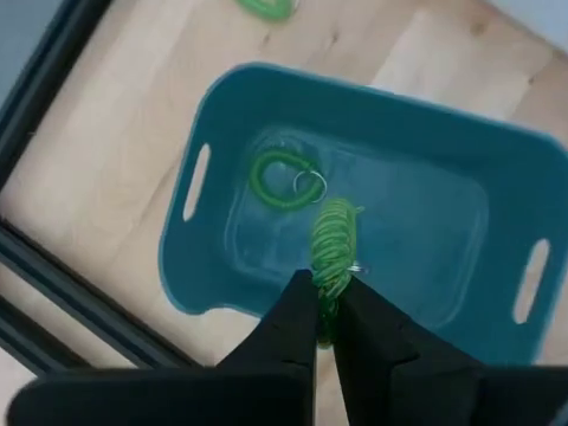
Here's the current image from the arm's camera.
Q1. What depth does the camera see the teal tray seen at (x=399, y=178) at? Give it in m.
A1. The teal tray seen at (x=399, y=178) is at a depth of 0.266 metres.

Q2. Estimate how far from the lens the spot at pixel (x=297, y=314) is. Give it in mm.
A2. The depth of the spot at pixel (x=297, y=314) is 77 millimetres.

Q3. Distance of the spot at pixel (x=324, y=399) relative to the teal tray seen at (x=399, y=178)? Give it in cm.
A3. The direct distance between the teal tray seen at (x=399, y=178) and the spot at pixel (x=324, y=399) works out to 15.6 centimetres.

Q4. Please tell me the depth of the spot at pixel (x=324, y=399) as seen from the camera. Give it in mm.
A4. The spot at pixel (x=324, y=399) has a depth from the camera of 246 millimetres.

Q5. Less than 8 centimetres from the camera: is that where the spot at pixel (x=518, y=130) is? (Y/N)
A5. N.

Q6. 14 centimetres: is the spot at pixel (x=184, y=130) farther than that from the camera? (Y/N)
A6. Y.

